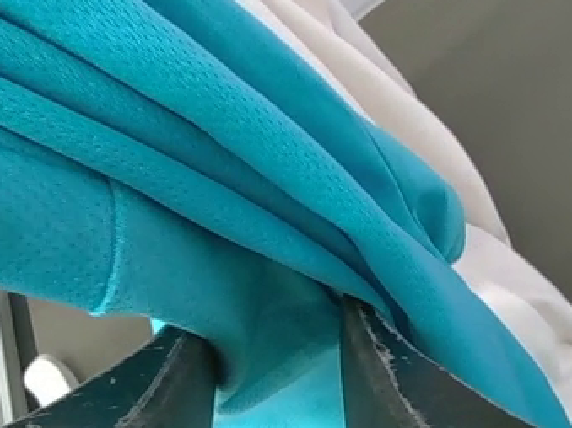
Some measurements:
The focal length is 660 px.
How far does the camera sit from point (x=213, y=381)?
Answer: 132 mm.
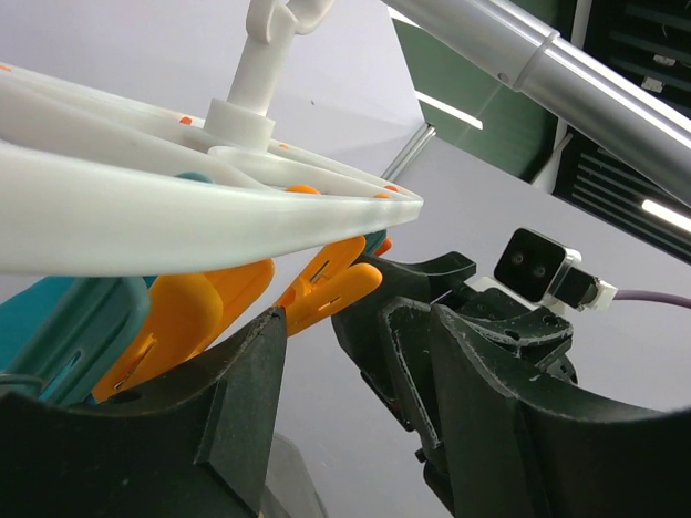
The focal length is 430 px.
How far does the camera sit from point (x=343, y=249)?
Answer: 193 mm.
